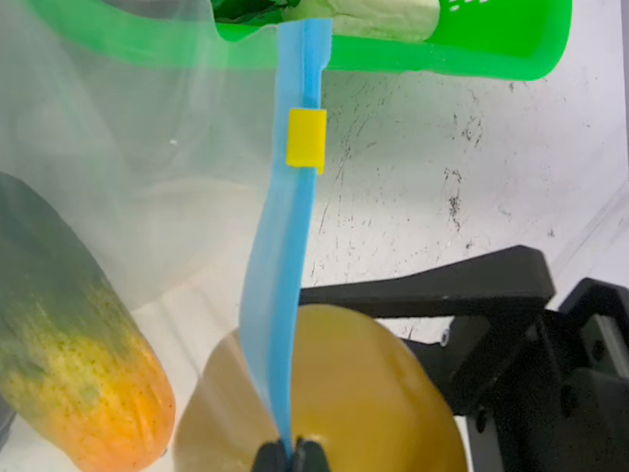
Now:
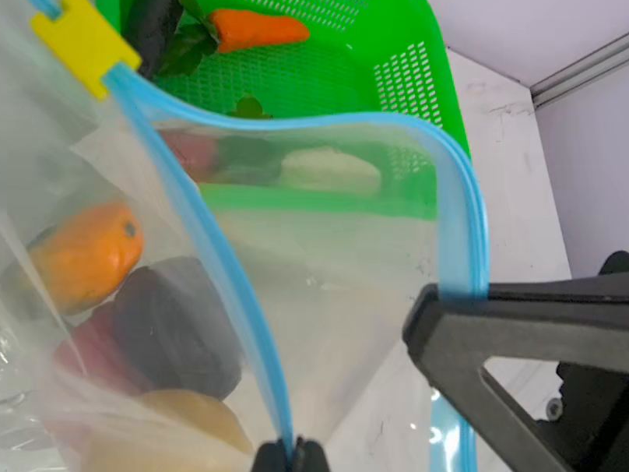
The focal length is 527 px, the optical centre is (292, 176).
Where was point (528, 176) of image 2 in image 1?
[598, 10]
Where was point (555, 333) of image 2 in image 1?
moved
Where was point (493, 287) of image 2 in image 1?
moved
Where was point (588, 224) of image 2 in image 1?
out of view
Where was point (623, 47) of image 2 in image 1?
out of view
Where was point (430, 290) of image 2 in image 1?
moved
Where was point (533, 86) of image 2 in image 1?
out of view
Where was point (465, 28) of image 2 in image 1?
out of view
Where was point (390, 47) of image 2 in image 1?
out of view
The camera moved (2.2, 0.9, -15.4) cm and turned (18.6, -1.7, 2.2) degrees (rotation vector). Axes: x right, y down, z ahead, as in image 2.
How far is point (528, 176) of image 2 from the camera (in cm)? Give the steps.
Same point in image 1: (598, 10)
Lens distortion: small, but non-square pixels can throw off triangulation
Estimated depth ~ 79.5 cm
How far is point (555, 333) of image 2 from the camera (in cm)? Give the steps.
Same point in image 1: it moved, so can't triangulate
Estimated depth ~ 12.0 cm
